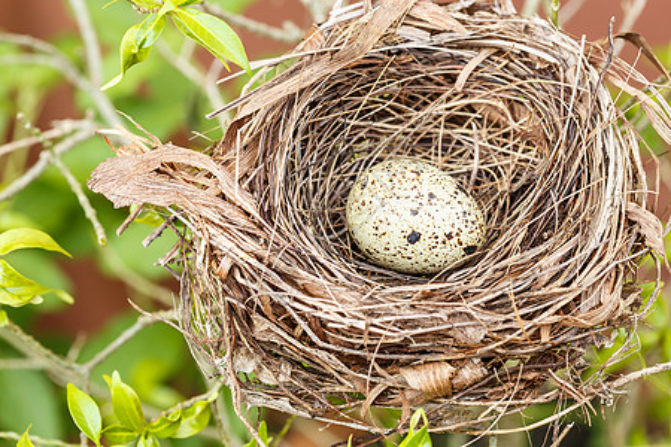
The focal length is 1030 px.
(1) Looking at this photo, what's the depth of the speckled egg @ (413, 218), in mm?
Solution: Maybe 250 millimetres.
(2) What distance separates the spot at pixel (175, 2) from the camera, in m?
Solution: Roughly 0.19 metres from the viewpoint.
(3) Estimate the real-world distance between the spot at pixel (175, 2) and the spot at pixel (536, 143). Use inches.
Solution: Around 4 inches, point to point.
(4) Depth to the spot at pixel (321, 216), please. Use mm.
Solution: 261 millimetres from the camera.
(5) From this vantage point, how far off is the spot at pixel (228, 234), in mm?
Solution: About 213 millimetres.
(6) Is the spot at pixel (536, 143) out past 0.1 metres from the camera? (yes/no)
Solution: yes
